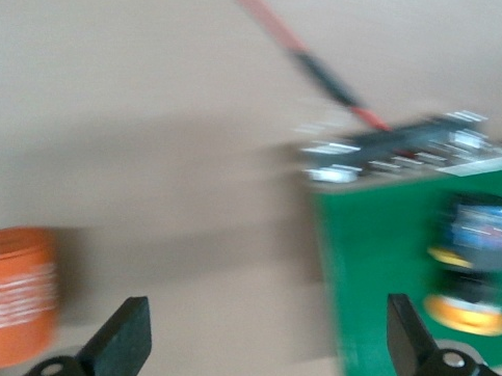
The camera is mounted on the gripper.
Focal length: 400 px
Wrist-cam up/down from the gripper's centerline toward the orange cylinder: down
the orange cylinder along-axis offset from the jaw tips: 0.09 metres
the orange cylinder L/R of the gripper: left
